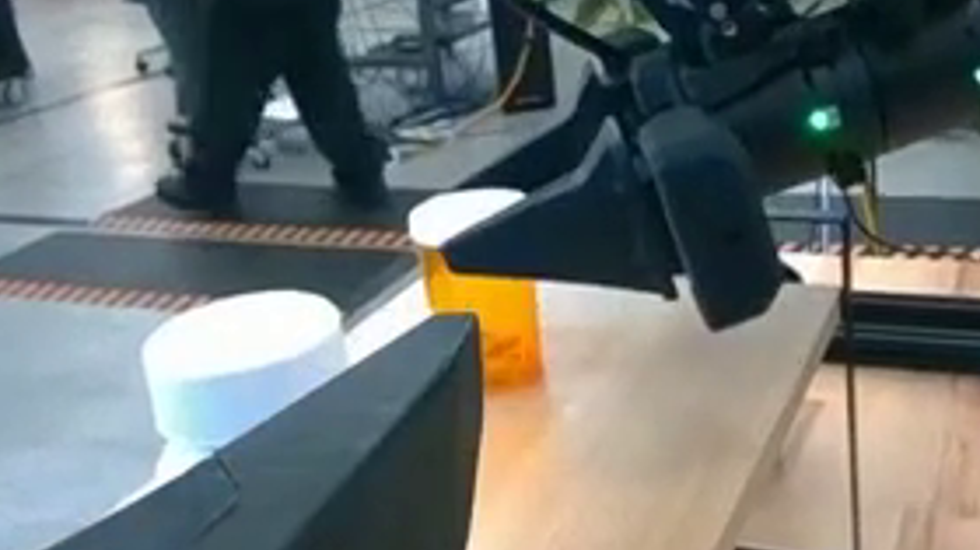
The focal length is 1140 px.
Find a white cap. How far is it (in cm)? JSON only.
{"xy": [250, 348], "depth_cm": 24.8}
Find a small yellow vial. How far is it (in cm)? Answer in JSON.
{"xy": [460, 218], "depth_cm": 40.2}
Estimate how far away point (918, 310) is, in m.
0.75
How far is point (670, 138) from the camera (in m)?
0.33
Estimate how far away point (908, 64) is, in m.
0.38
